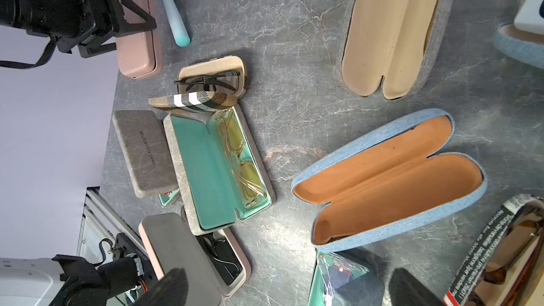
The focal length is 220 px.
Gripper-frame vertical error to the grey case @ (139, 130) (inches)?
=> 1.6in down.
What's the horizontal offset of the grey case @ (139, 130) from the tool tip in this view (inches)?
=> 10.1in left.
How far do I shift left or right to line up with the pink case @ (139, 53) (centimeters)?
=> 22.5cm left.
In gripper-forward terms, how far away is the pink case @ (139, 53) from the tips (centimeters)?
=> 30.1cm.
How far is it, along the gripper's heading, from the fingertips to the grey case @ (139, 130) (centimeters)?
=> 29.6cm.
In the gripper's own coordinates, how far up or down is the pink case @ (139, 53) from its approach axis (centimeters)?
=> 7.3cm up.
